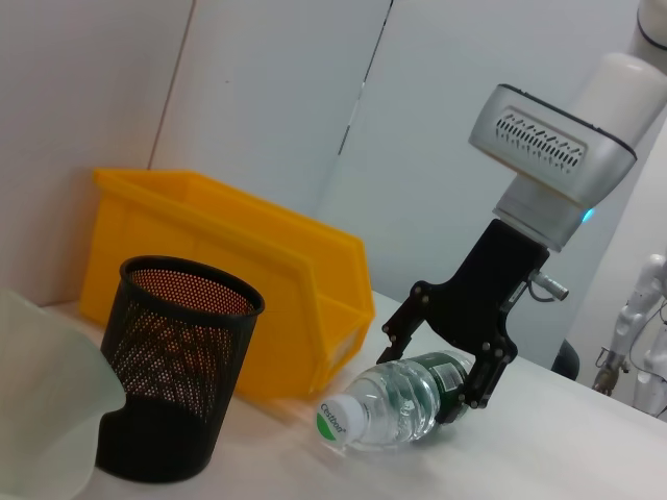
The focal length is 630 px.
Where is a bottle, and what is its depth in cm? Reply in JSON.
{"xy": [401, 400], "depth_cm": 45.6}
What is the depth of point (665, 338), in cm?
159.1
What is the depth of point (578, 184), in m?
0.398
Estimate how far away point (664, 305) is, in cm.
170.7
